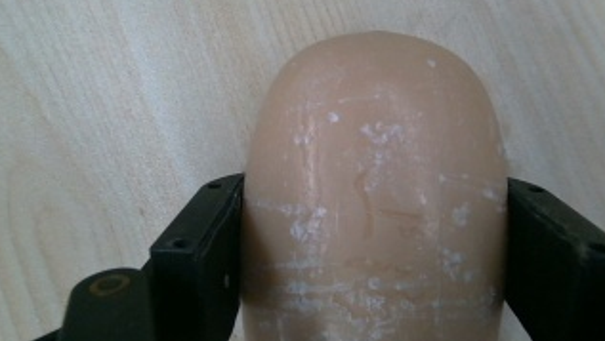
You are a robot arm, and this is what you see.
- Would you say pixel (x=161, y=109) or pixel (x=252, y=200) is farther from the camera?
- Pixel (x=161, y=109), by depth.
- Which one is closer to the lens, pixel (x=560, y=84) or pixel (x=334, y=294), in this image?
- Pixel (x=334, y=294), I think.
- How far away from the viewer does pixel (x=125, y=181) sit? No need to be exact.
- Around 4 inches.
- What's the depth of pixel (x=233, y=246) in this frame? No need to be exact.
- 3 inches or so.
- distance from camera to pixel (x=258, y=178)? No need to be exact.
- Maybe 3 inches.
- How far do you reckon pixel (x=252, y=200) is from pixel (x=161, y=109)? No need to be exact.
- 2 inches
